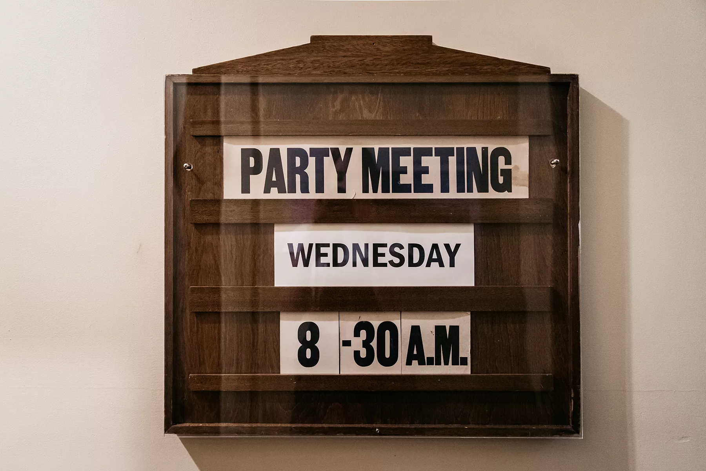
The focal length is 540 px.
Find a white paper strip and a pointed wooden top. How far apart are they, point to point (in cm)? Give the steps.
White paper strip: at (375, 167), depth ≈ 79.0 cm
Pointed wooden top: at (370, 59), depth ≈ 79.3 cm
Offset in the image plane ≈ 16.0 cm
Depth offset = 79.3 − 79.0 = 0.3 cm
Distance = √(offset in the image plane² + depth offset²) = √(16.0² + 0.3²) = 16.0 cm
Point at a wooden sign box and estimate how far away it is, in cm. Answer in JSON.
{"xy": [243, 245], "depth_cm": 78.8}
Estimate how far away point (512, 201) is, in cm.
78.0
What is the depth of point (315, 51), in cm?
79.4
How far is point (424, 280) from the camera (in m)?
0.786
